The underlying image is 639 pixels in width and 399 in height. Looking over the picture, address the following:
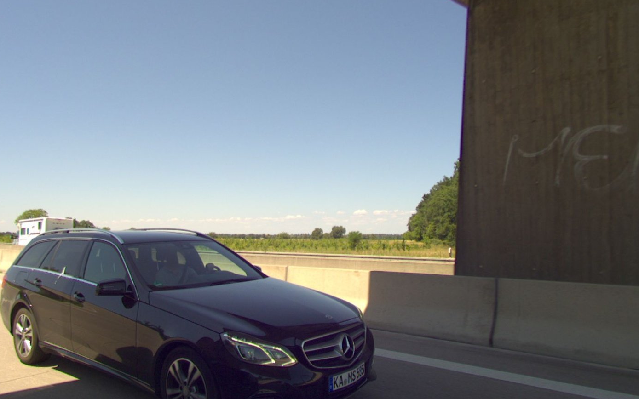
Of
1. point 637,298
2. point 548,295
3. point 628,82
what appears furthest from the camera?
point 628,82

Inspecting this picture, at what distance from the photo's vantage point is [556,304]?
5789 mm

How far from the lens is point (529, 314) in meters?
5.94

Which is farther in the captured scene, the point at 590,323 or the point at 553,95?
the point at 553,95

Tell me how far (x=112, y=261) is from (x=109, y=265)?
0.10m

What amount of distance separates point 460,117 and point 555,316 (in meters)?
3.11

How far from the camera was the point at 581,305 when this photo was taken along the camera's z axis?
18.6ft

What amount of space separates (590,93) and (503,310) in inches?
116

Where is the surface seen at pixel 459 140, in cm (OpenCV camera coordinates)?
(210, -85, 735)

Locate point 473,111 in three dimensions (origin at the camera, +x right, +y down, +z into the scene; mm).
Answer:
(2272, -1273, 7294)

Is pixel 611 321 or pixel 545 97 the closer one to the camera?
pixel 611 321

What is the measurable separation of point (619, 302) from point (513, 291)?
1064 mm

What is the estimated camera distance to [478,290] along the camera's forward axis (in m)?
6.30

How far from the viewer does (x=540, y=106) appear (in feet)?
22.4

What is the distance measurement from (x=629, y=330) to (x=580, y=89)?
3.02 metres

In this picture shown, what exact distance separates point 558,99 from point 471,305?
2.94 metres

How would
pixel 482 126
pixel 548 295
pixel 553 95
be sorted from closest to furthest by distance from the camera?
pixel 548 295
pixel 553 95
pixel 482 126

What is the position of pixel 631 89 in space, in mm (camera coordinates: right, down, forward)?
(3758, -1279, 6174)

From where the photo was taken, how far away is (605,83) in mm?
6385

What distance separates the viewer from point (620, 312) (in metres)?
5.46

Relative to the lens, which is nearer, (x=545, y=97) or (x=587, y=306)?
(x=587, y=306)

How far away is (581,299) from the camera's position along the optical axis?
223 inches

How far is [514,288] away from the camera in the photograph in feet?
20.0
